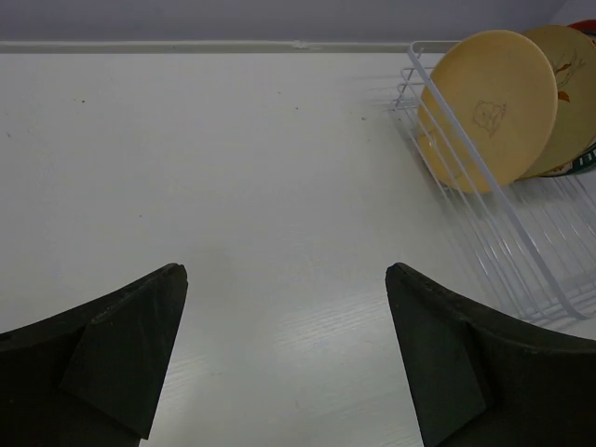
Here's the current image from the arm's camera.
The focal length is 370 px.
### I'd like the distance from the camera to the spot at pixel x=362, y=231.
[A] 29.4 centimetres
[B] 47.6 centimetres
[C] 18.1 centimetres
[B]

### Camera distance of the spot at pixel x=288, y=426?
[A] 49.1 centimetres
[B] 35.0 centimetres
[B]

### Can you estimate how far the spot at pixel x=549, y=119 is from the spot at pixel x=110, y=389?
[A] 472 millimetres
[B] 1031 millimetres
[A]

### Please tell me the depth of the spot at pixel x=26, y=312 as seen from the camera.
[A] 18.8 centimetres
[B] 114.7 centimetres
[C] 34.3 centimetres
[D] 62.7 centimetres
[C]

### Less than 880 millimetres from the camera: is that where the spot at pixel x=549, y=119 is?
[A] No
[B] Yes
[B]

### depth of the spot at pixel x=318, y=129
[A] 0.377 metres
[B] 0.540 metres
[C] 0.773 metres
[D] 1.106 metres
[B]

